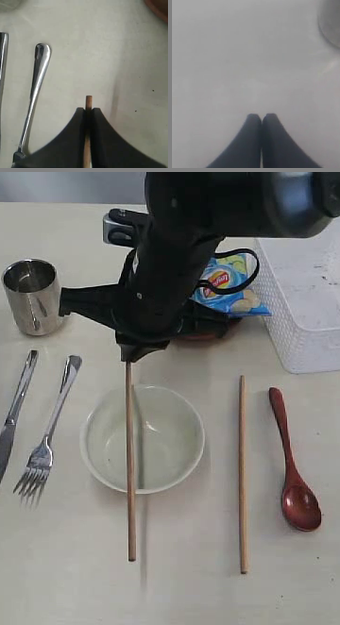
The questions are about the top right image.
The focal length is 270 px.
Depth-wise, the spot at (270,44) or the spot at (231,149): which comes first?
spot at (231,149)
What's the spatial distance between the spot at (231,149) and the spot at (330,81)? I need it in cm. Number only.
18.4
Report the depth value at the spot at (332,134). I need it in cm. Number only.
23.8
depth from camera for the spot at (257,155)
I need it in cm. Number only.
8.6
